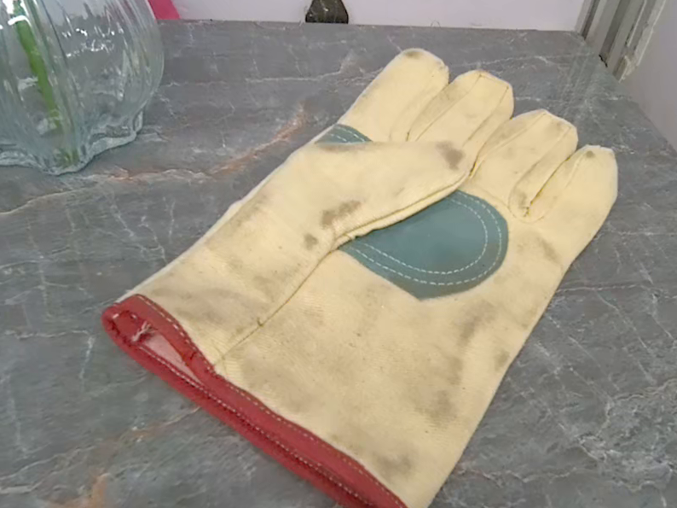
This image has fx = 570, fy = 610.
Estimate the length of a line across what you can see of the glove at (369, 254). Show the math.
Physical size: about 12.3 cm
Opposite edges: (264, 183), (515, 354)
Size in the image = sqrt((515 - 264)^2 + (354 - 183)^2) = 304 px
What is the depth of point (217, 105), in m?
0.309
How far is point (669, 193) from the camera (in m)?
0.303
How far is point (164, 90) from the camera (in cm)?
31.3
